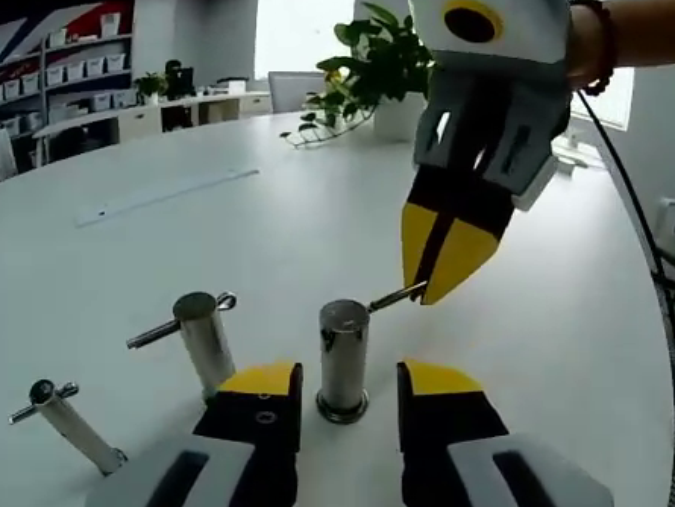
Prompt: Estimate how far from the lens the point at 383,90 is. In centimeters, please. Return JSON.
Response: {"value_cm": 63.7}

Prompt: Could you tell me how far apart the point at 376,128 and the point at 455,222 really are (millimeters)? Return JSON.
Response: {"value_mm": 681}

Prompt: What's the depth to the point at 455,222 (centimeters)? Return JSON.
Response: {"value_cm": 14.2}

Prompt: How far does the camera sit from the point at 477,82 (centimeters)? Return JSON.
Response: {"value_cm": 13.7}

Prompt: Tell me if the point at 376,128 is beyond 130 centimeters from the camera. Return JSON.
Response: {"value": false}

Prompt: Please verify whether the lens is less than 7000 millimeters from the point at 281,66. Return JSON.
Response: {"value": true}

